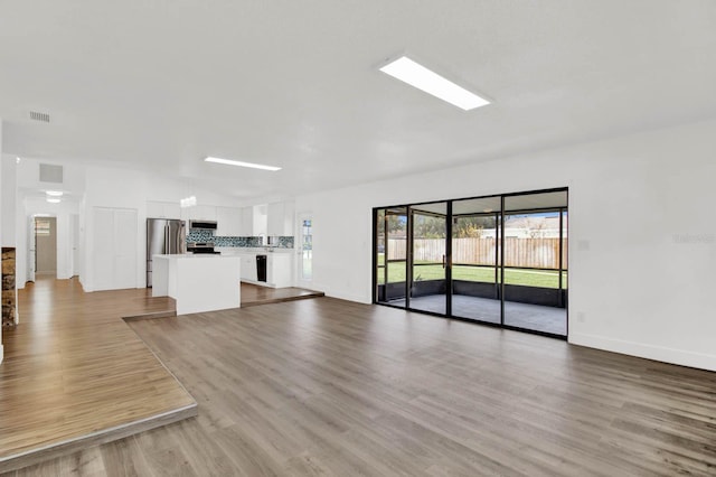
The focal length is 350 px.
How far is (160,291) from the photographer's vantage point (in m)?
7.68

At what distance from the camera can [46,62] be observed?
2555mm

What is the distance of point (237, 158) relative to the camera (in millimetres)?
5508

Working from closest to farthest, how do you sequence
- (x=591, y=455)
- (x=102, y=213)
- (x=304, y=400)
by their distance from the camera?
(x=591, y=455), (x=304, y=400), (x=102, y=213)

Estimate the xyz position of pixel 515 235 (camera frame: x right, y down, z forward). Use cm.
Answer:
(297, -5, 662)

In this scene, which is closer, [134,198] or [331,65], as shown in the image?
[331,65]

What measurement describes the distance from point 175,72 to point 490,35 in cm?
229

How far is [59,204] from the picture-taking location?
11.5m

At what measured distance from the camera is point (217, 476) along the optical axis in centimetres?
200

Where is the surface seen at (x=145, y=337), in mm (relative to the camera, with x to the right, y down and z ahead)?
(-2914, 1361, 4816)

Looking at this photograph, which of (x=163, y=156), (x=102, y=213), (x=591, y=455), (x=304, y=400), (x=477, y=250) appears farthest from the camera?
(x=102, y=213)

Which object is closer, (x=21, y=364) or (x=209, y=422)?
(x=209, y=422)

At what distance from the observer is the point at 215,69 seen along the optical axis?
267 centimetres

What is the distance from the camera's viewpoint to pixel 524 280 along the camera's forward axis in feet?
24.3

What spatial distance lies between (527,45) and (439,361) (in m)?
3.14

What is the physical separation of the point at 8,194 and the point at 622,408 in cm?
815

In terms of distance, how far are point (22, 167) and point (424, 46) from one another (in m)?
9.86

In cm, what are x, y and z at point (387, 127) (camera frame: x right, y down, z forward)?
(33, -125, 394)

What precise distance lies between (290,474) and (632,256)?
4.41 metres

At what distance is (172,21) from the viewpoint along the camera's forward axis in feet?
6.78

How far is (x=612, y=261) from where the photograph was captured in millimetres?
4348

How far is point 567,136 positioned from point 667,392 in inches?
113

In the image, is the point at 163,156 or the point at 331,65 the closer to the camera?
the point at 331,65
